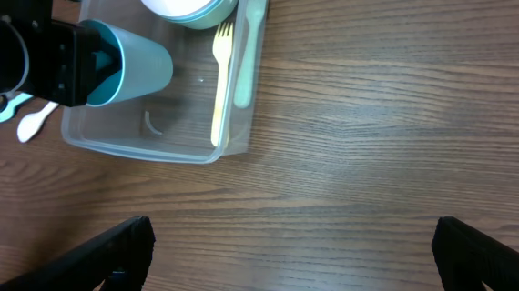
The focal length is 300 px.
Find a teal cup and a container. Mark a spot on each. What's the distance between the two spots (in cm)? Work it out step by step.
Teal cup: pixel (142, 77), depth: about 29.1 cm
Container: pixel (152, 127), depth: about 39.5 cm
Gap in the image plane: about 6.3 cm
Depth gap = 39.5 - 29.1 = 10.4 cm
Straight-line distance = sqrt(gap in the image plane^2 + depth gap^2) = sqrt(6.3^2 + 10.4^2) = 12.2 cm
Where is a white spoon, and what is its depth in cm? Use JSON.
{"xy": [31, 123], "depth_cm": 43.7}
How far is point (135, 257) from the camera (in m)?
0.085
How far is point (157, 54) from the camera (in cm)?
30.6
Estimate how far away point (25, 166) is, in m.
0.437
